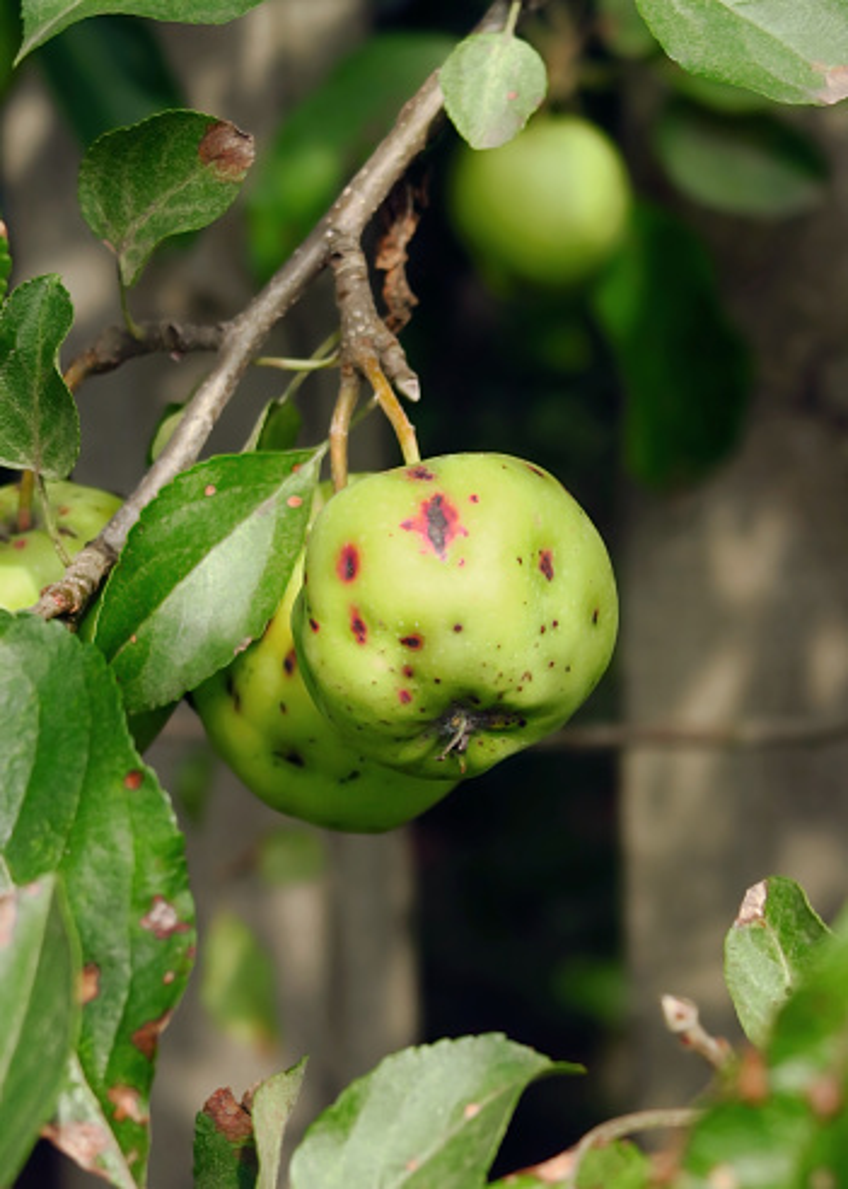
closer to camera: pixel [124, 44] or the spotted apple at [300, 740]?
spotted apple at [300, 740]

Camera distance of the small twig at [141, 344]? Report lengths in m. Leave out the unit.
0.471

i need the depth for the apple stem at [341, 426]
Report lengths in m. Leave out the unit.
0.440

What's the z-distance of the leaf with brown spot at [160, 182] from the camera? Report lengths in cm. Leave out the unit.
44.3

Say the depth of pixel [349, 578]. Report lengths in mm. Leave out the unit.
410

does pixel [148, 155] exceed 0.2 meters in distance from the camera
Yes

